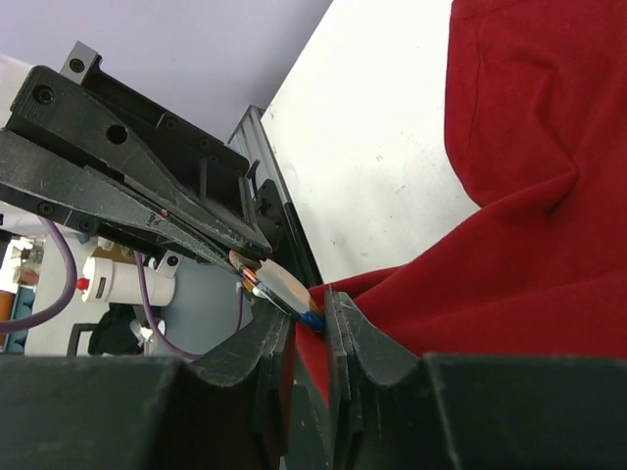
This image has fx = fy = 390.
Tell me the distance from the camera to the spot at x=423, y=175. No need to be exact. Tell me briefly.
Estimated at 0.36m.
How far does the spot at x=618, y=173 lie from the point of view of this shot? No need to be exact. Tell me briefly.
Around 0.23m.
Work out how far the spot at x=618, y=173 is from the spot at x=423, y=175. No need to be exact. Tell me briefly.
Roughly 0.15m.
